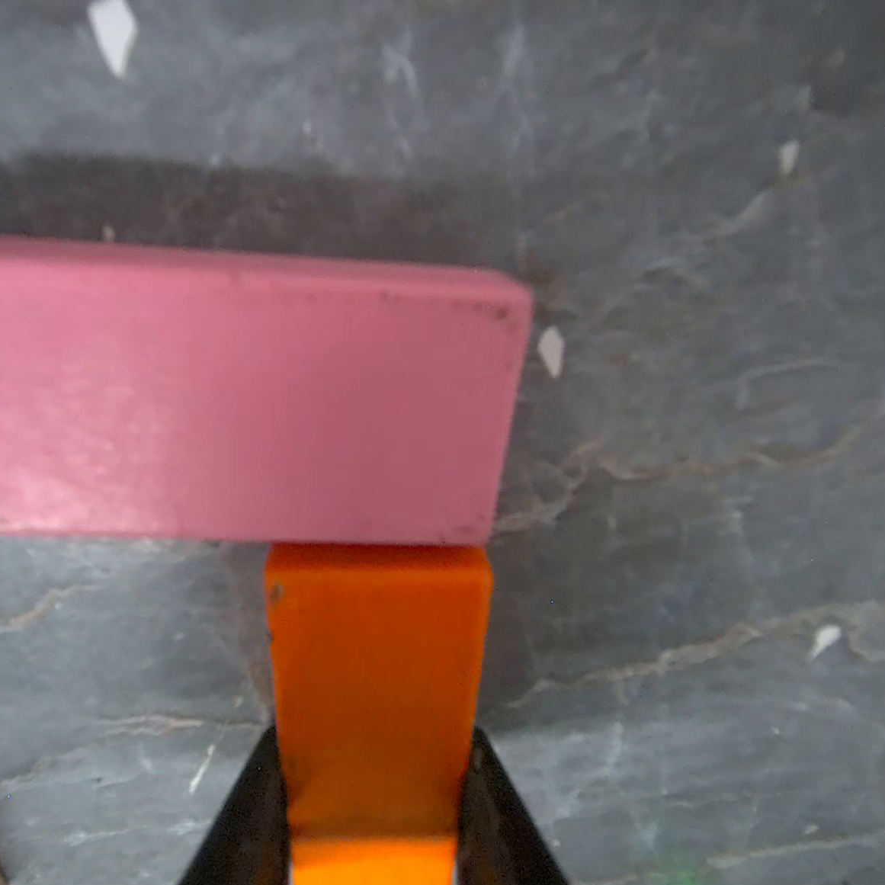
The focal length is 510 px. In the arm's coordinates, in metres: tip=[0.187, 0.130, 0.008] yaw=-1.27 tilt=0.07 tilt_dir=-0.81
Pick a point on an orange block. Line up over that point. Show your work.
Orange block: at (376, 634)
Going straight down, the gripper lands at: (392, 750)
Error right in the picture ~ -0.002 m
Error up in the picture ~ 0.037 m
Picture right, in the arm's axes = (cos(yaw), sin(yaw)) = (cos(-1.27), sin(-1.27)) = (0.296, -0.955)
Picture up, in the arm's axes = (-sin(yaw), cos(yaw)) = (0.955, 0.296)
Move = error right * picture right + error up * picture up = -0.002 * (0.296, -0.955) + 0.037 * (0.955, 0.296) = (0.035, 0.013) m
Goal = tip + move = (0.187, 0.130) + (0.035, 0.013) = (0.222, 0.143) m
Distance to move = sqrt(0.035**2 + 0.013**2) = 0.037 m
Lined up already (within 0.02 m)? 0.037 >= 0.02, so no
